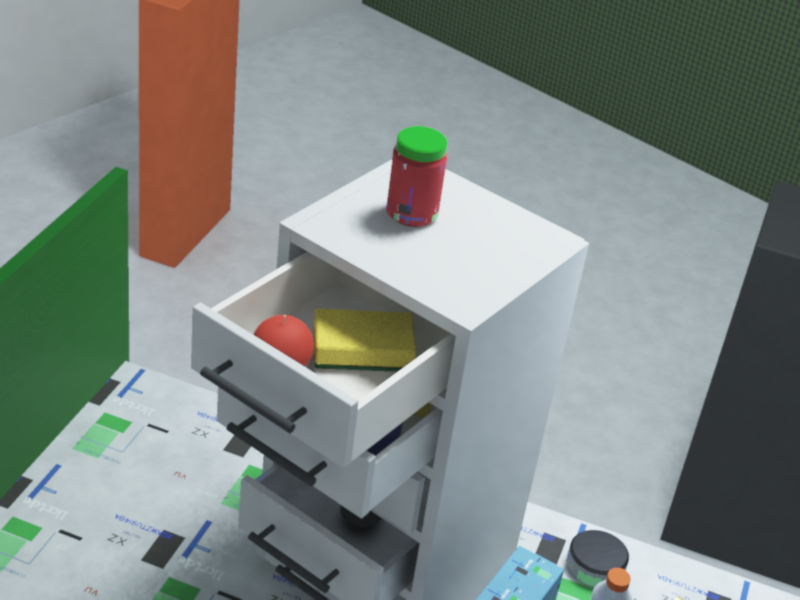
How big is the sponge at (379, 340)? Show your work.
True size ≈ 11.3 cm
Opposite edges: (314, 338), (415, 342)
Size in pixels = √((415 - 314)² + (342 - 338)²) = 101 px
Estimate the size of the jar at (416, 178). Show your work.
True size ≈ 11.3 cm
Opposite edges: (409, 225), (424, 127)
Size in pixels = √((424 - 409)² + (225 - 127)²) = 99 px
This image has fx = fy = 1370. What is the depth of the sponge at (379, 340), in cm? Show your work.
Depth = focal length · true size / size in pixels = 1370 · 11.3 / 101 = 153.3 cm
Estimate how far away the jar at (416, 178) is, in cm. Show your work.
Depth = focal length · true size / size in pixels = 1370 · 11.3 / 99 = 156.4 cm
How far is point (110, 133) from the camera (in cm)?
445.8
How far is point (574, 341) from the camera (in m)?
3.849
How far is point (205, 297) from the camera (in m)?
3.822
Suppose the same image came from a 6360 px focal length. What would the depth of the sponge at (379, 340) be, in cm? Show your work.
Depth = focal length · true size / size in pixels = 6360 · 11.3 / 101 = 711.6 cm
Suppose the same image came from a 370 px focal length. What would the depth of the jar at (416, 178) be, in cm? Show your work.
Depth = focal length · true size / size in pixels = 370 · 11.3 / 99 = 42.2 cm
